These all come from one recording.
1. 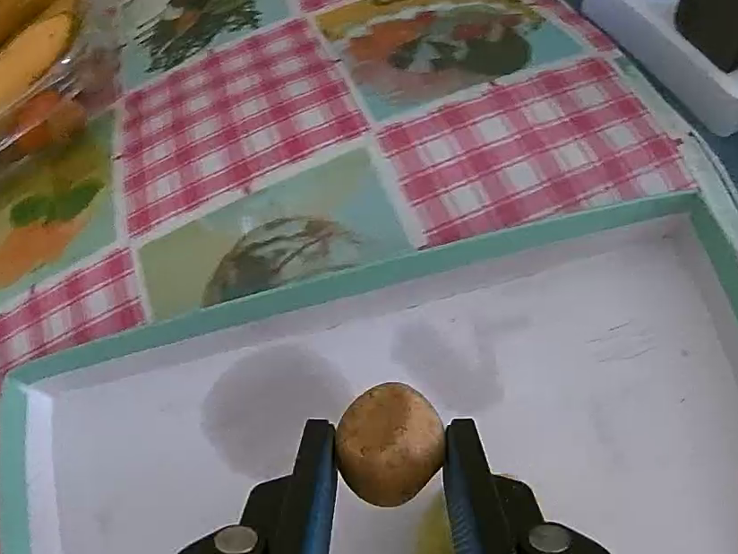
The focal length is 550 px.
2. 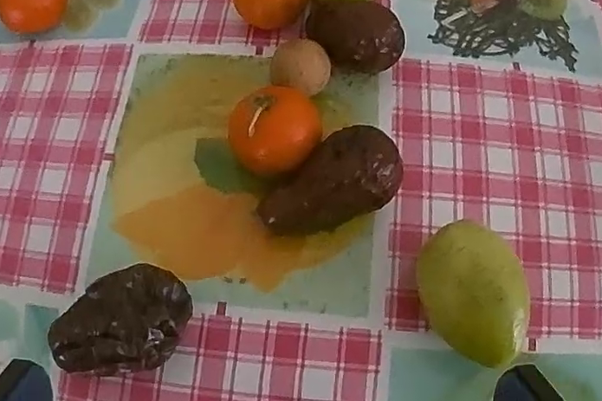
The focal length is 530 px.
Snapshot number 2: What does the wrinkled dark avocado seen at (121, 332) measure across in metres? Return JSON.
{"answer_m": 0.035}

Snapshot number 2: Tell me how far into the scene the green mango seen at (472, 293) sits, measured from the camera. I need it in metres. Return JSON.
{"answer_m": 0.163}

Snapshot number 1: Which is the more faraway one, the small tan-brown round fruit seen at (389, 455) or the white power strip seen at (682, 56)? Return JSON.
{"answer": "white power strip"}

